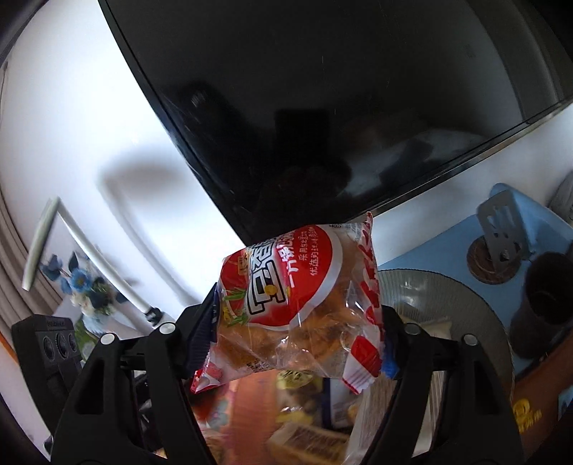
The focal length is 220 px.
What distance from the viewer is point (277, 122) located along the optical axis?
17.3 cm

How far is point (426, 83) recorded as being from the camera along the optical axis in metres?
0.14

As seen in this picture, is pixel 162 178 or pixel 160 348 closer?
pixel 160 348

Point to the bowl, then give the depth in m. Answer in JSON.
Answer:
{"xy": [466, 304], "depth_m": 0.152}

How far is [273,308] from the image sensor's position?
0.296 ft

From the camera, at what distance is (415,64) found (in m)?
0.13

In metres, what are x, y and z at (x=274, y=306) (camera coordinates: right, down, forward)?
(-0.006, 0.033, 0.091)

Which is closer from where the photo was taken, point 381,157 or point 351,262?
point 351,262

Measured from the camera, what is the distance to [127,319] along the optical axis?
49.8 cm

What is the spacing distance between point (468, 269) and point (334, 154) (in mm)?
257

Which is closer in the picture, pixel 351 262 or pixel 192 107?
pixel 351 262

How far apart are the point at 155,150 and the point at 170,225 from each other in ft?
0.43

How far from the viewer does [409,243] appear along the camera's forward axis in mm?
336

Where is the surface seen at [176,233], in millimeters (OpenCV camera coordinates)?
(-193, 7, 349)

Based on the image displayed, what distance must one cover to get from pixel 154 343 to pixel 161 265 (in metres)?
0.38

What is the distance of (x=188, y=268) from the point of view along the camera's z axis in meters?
0.39

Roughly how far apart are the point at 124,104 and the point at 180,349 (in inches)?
14.59

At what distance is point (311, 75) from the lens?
0.15 m
